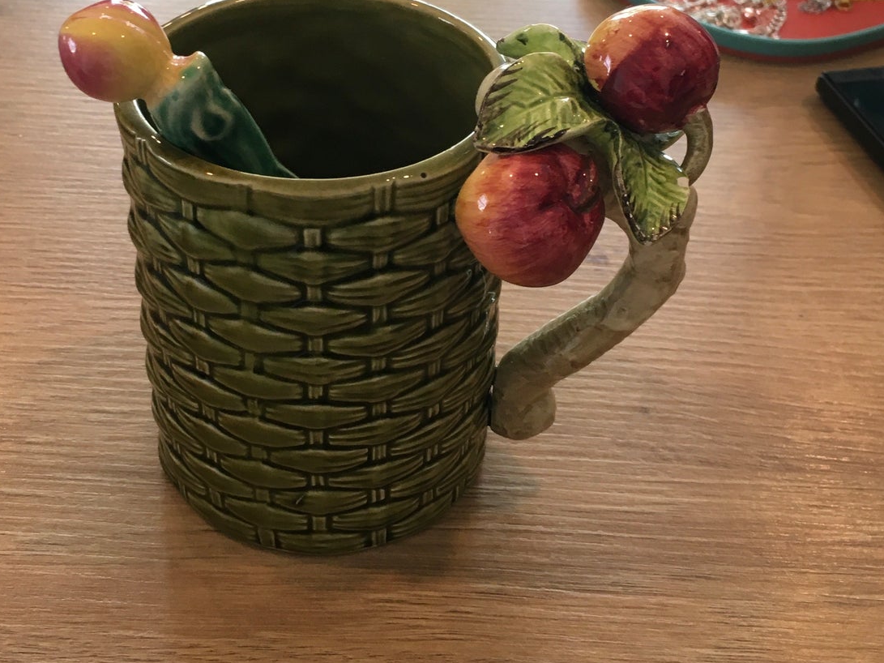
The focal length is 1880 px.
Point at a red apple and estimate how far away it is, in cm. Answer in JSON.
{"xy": [532, 214], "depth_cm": 40.4}
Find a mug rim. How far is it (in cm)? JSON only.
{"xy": [315, 186], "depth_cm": 43.2}
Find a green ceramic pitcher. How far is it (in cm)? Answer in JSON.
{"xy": [330, 280], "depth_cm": 44.0}
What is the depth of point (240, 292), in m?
0.446
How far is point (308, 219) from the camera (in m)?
0.430
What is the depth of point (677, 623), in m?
0.500
